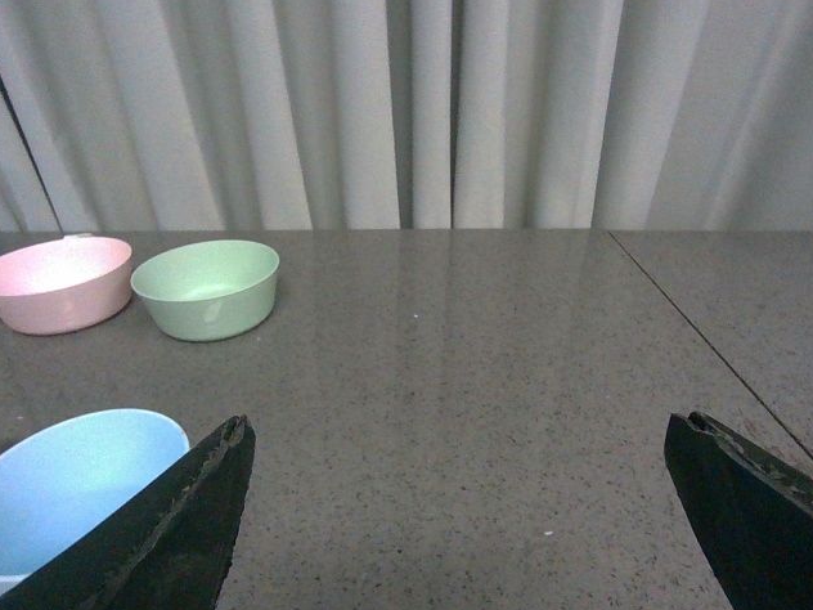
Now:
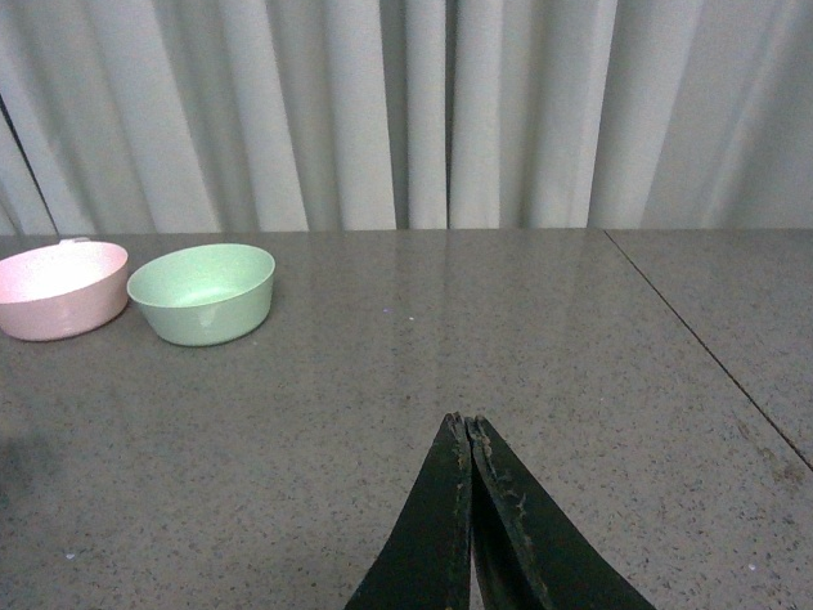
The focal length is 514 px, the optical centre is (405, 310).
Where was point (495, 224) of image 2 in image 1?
[500, 224]
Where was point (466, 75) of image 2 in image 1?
[471, 74]
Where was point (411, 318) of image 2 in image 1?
[415, 315]
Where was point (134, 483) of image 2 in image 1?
hidden
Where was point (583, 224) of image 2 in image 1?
[587, 225]
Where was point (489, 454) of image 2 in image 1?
on the gripper
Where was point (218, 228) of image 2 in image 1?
[222, 226]
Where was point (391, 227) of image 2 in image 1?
[395, 226]
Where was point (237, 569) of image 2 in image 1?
[240, 562]
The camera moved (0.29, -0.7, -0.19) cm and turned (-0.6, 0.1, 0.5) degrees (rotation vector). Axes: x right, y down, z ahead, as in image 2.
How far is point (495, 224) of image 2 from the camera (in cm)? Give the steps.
In image 1: (500, 224)
Lens distortion: small
With the camera's turn undone = (500, 224) rotated by (0.6, -0.1, -0.5) degrees = (498, 218)
Disparity in y = 218 - 224 = -6 px, too small to triangulate
Depth by eye ≈ 64.9 cm
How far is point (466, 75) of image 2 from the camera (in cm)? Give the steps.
In image 1: (471, 74)
Lens distortion: small
With the camera's turn undone = (471, 74) rotated by (0.6, -0.1, -0.5) degrees = (468, 67)
Disparity in y = 67 - 75 = -8 px, too small to triangulate
Depth by eye ≈ 55.3 cm
